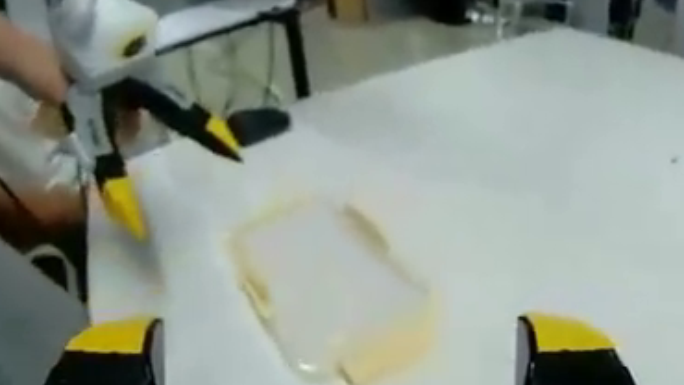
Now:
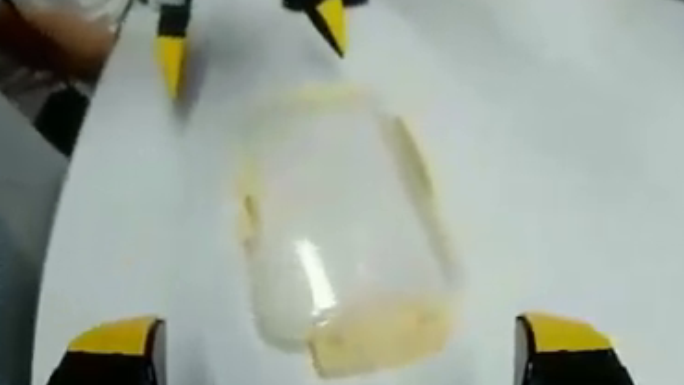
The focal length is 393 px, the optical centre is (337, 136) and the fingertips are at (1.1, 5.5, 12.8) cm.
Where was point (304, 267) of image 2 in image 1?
[314, 324]
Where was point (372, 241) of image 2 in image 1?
[358, 295]
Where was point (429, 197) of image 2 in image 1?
[388, 249]
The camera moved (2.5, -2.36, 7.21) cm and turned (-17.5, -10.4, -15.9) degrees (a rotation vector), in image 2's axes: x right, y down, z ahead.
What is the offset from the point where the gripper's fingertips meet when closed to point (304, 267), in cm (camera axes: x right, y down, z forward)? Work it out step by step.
Match in image 1: (314, 324)
Lens distortion: too large to triangulate
Depth by eye ≈ 19.8 cm
Right of the camera ≈ -1.7 cm
Down from the camera ≈ 6.9 cm
From the fingertips = (right, down, depth) − fingertips = (-1.7, 6.9, 19.8) − (1.1, 5.5, 12.8) = (-2.8, 1.4, 7.0) cm
If I closed now, would that point be between the fingertips? no
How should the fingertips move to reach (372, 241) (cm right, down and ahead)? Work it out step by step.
Match in image 1: (358, 295)
Lens distortion: too large to triangulate
Depth by eye ≈ 21.1 cm
Right of the camera ≈ 2.0 cm
Down from the camera ≈ 5.8 cm
From the fingertips = (right, down, depth) − fingertips = (2.0, 5.8, 21.1) − (1.1, 5.5, 12.8) = (0.9, 0.3, 8.3) cm
If I closed now, would that point be between the fingertips? no
